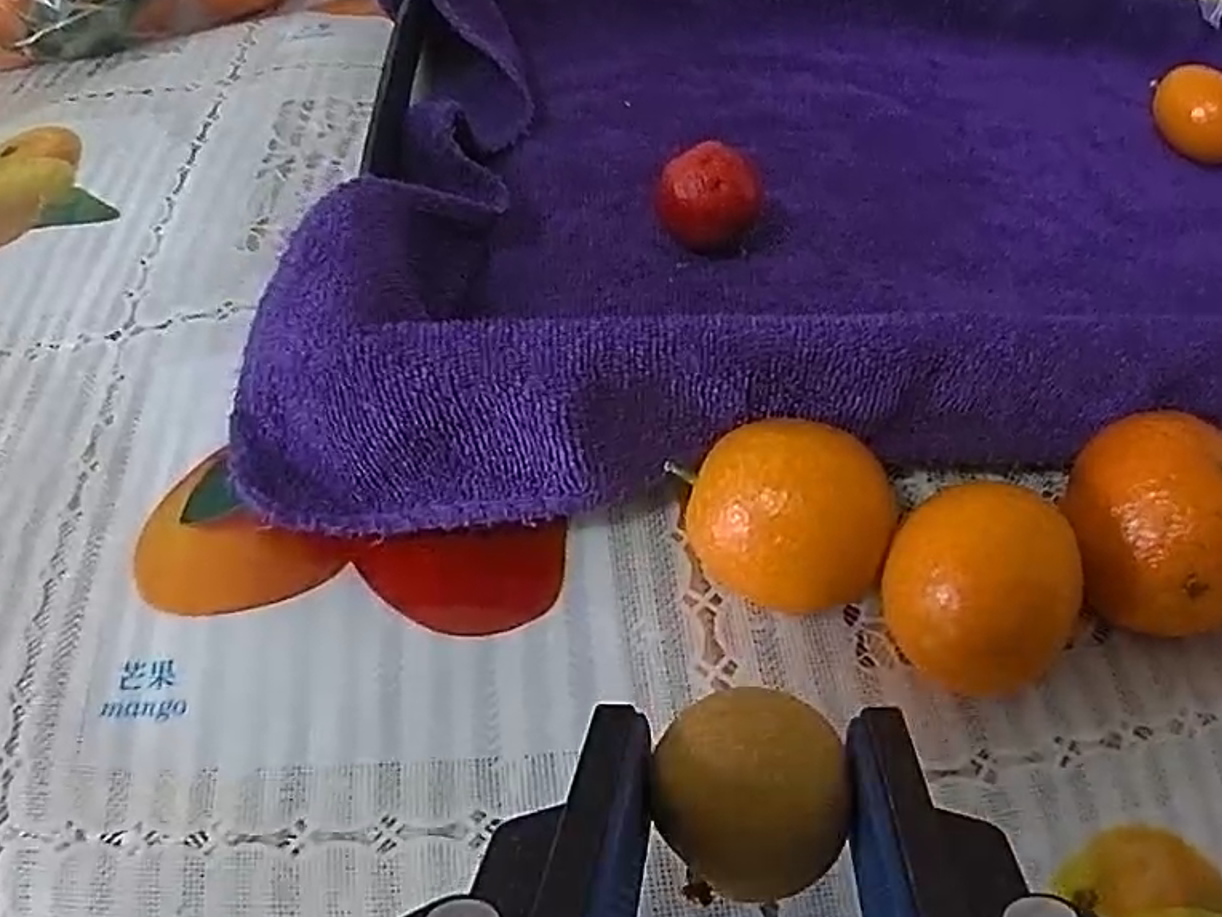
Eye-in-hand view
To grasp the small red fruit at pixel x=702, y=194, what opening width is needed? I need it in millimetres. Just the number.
24
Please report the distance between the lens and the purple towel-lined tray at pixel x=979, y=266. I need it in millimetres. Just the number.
234
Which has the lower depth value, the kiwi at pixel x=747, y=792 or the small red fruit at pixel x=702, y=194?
kiwi
